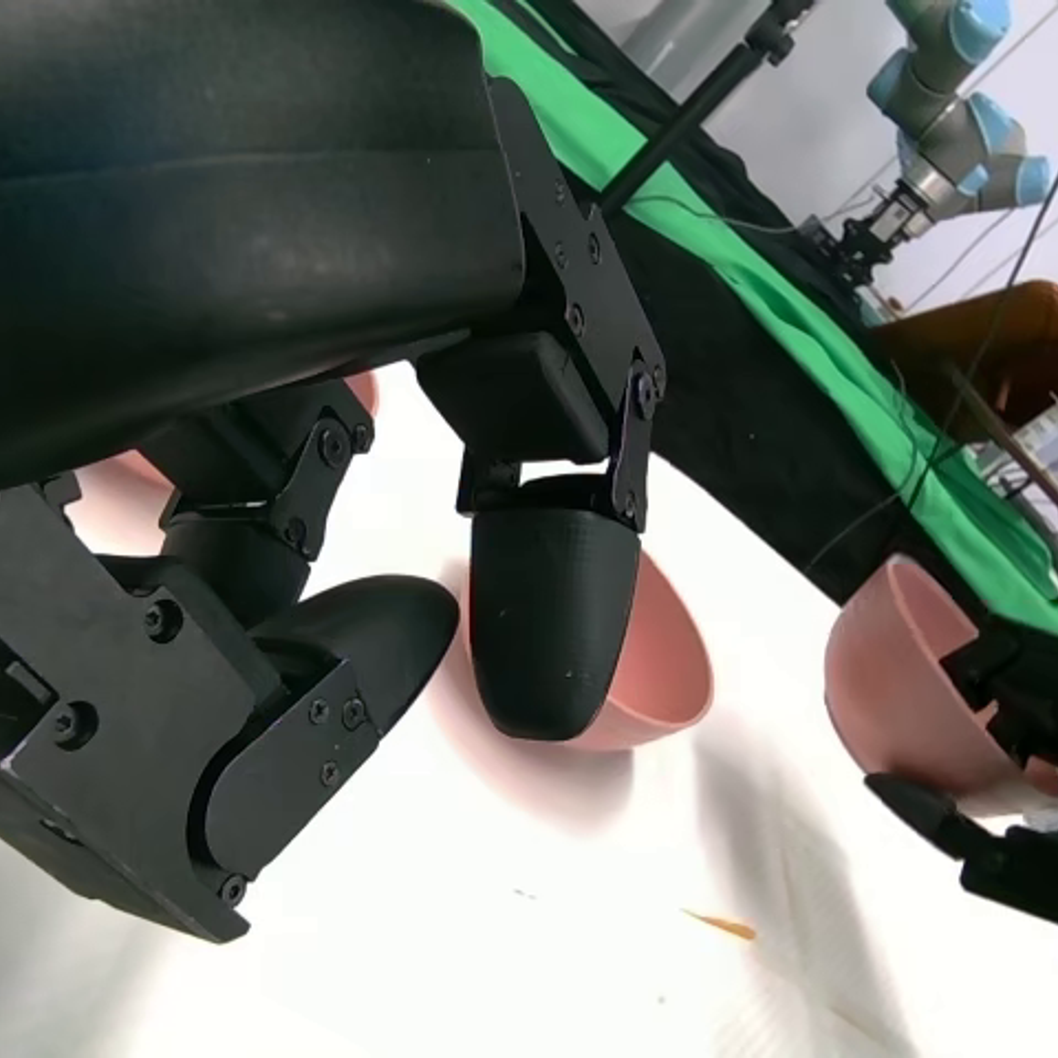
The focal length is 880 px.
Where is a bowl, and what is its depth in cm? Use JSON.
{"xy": [904, 721], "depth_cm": 34.3}
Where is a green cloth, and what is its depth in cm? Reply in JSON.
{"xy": [977, 530], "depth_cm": 99.1}
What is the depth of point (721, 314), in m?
0.879
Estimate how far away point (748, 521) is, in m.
0.988
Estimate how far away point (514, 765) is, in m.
0.334
